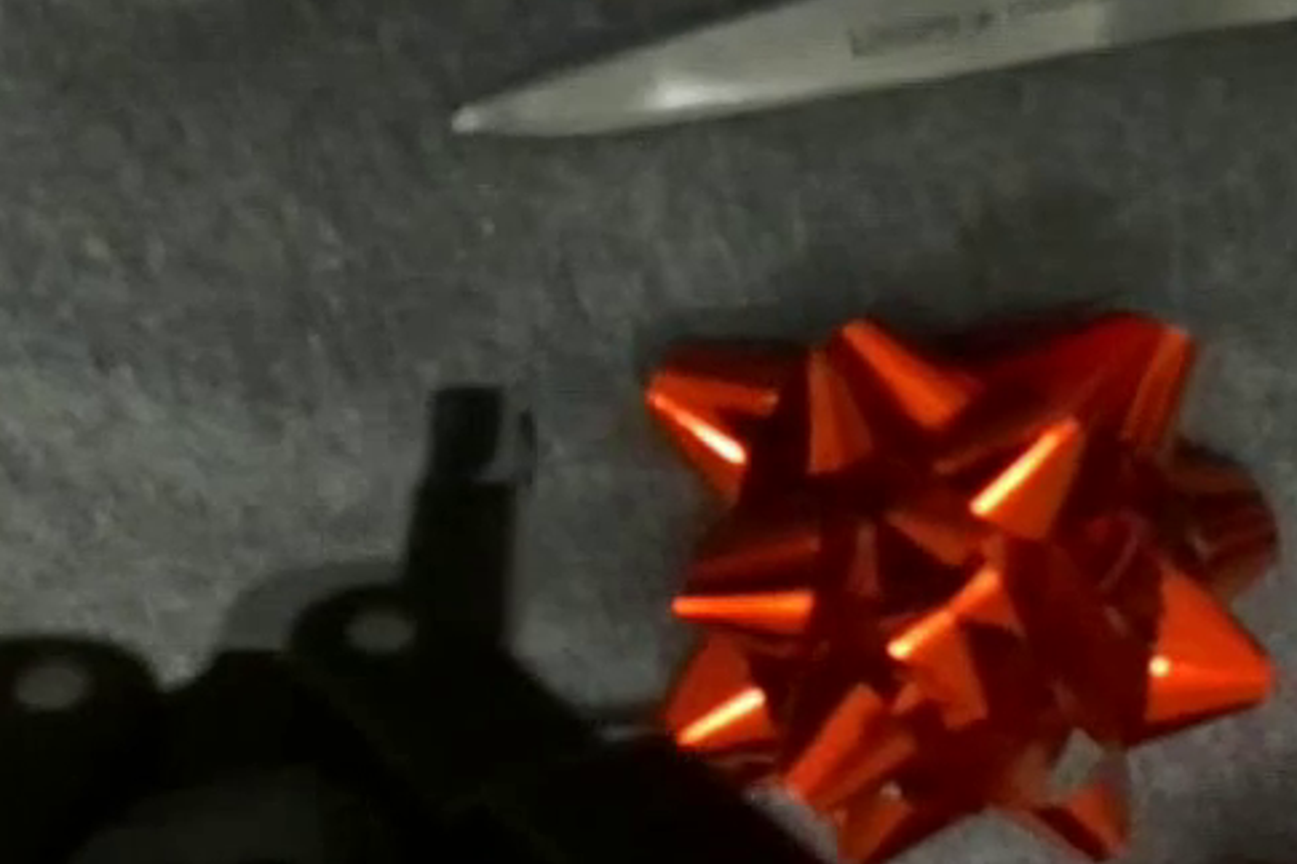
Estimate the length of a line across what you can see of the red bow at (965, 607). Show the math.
True span ~ 4.5 cm
Edge pixels: (956, 334), (973, 816)
Span in the image = sqrt((973 - 956)**2 + (816 - 334)**2) = 482 px
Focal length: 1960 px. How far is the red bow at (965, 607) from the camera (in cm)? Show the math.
Depth = focal length * true span / span in the image = 1960 * 4.5 / 482 = 18.3 cm
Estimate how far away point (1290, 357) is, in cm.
19.8
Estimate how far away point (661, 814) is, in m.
0.095
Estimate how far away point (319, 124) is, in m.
0.179
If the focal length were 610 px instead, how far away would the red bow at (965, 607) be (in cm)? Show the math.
Depth = focal length * true span / span in the image = 610 * 4.5 / 482 = 5.7 cm
